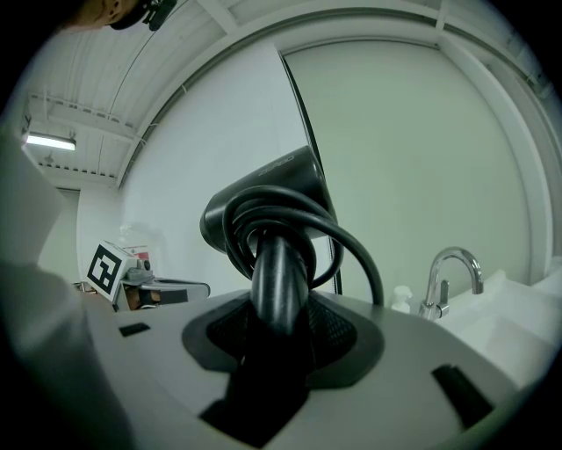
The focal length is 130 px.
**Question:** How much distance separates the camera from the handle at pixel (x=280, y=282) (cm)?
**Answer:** About 8.2 centimetres.

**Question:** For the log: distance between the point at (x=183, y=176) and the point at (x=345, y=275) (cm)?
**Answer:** I'd say 96.1 centimetres.

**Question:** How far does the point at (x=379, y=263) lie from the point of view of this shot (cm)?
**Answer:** Roughly 42.2 centimetres.

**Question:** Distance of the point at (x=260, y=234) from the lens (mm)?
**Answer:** 103 millimetres from the camera.

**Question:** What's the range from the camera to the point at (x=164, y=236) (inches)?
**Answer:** 27.8 inches from the camera.

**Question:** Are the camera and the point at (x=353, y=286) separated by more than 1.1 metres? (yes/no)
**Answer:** no

